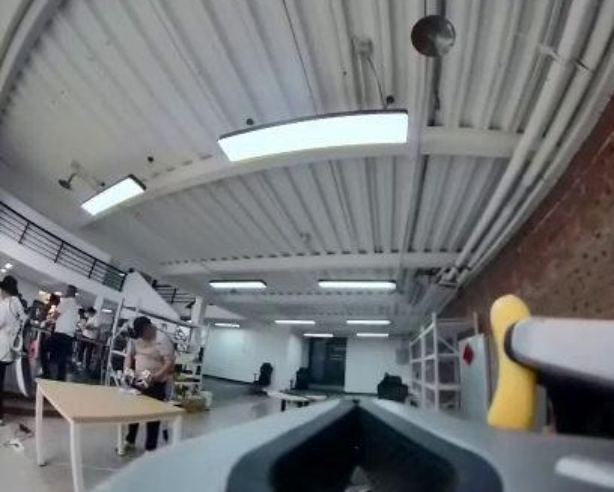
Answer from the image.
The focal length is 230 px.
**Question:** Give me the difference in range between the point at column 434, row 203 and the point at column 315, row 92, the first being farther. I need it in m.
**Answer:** 0.68 metres

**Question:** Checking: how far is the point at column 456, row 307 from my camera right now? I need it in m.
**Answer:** 3.04 metres

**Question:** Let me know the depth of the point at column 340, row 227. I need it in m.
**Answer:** 2.55 metres

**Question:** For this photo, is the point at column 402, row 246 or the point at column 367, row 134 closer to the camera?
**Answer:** the point at column 367, row 134

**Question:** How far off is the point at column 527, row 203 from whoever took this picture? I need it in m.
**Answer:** 1.23 metres

